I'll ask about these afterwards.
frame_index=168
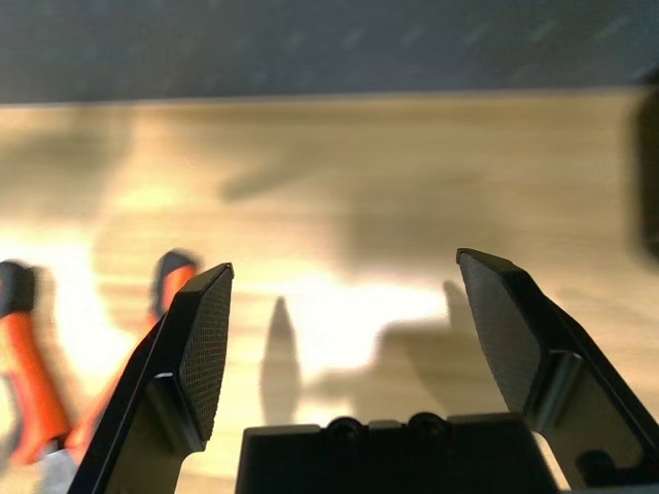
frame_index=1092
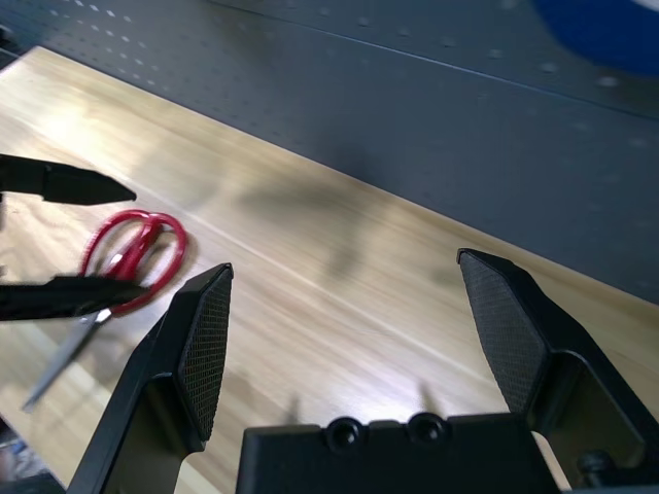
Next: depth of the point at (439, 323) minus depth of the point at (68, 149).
-13.0cm
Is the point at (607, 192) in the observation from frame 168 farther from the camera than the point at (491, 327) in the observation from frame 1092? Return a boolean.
true
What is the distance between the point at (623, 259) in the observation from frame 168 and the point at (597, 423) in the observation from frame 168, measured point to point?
16.2cm
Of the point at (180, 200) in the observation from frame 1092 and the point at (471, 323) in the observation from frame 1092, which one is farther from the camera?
the point at (180, 200) in the observation from frame 1092
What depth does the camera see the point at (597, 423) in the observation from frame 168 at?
6.8cm
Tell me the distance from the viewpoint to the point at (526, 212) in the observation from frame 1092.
23.5cm
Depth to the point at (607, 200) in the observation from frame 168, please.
20.2cm
